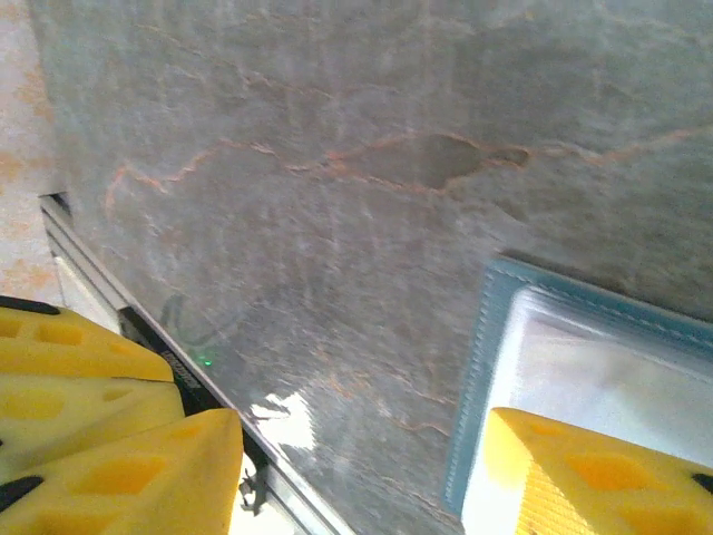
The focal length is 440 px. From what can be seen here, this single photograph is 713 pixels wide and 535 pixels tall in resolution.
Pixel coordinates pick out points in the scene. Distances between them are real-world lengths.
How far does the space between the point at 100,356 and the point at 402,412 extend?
0.111 metres

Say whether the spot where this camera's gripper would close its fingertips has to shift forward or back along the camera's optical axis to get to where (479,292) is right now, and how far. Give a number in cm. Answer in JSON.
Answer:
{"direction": "forward", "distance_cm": 3.9}

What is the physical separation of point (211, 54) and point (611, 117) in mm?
163

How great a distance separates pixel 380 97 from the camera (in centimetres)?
13.5

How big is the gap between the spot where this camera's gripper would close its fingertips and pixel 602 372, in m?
0.062

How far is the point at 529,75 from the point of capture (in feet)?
0.342

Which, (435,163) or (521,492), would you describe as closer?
(521,492)

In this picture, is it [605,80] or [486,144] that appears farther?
[486,144]

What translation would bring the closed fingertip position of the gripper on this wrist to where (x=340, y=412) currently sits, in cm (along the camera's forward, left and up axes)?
(11.1, 1.0, -3.5)

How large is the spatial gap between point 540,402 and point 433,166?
74 mm

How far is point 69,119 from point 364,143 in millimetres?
310

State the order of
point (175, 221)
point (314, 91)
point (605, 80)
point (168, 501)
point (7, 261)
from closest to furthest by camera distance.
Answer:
point (168, 501), point (605, 80), point (314, 91), point (175, 221), point (7, 261)

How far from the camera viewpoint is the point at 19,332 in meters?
0.104

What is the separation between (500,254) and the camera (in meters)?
0.124

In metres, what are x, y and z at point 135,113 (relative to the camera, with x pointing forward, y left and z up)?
(0.255, 0.133, 0.089)

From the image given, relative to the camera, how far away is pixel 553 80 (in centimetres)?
10.1

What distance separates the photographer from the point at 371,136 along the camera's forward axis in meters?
0.142

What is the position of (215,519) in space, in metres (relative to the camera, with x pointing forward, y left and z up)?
(0.078, 0.026, -0.047)

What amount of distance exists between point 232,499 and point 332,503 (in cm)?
17.2

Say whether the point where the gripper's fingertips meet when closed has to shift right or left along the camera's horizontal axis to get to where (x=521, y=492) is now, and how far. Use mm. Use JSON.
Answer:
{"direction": "right", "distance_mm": 27}

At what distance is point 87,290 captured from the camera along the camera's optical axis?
0.454 meters

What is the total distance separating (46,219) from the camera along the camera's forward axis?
0.484 metres

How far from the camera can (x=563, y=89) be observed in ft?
0.329

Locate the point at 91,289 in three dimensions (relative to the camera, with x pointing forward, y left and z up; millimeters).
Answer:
(440, 274, -26)

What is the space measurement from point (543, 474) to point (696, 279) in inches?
2.41

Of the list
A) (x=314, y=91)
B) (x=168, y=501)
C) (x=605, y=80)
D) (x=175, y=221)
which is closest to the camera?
(x=168, y=501)
